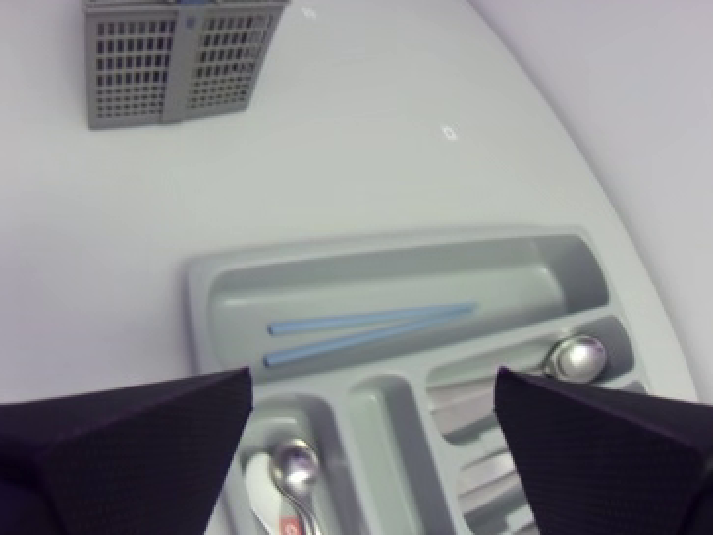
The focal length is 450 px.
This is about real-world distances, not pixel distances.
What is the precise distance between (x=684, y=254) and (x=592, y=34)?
0.352 metres

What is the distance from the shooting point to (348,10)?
52.7 centimetres

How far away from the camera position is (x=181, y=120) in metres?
0.335

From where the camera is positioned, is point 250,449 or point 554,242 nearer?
point 250,449

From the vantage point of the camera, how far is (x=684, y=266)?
1.599 feet

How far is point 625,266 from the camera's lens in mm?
501

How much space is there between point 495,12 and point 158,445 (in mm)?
842

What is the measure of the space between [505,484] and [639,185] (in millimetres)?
465

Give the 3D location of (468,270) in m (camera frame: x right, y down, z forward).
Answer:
(0.096, 0.003, 0.376)

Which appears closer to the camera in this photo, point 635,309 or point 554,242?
point 554,242

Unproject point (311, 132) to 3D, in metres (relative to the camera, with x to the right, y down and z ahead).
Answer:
(-0.041, -0.121, 0.390)

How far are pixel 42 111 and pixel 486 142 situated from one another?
462 mm

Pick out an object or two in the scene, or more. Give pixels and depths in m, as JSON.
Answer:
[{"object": "basket", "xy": [179, 22], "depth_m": 0.243}]

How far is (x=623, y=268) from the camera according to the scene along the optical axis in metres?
0.498

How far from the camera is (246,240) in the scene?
1.034ft

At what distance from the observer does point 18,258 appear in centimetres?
23.8

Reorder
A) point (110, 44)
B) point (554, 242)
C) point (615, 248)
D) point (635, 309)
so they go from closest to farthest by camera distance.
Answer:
point (110, 44)
point (554, 242)
point (635, 309)
point (615, 248)

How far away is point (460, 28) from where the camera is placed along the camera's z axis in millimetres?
635
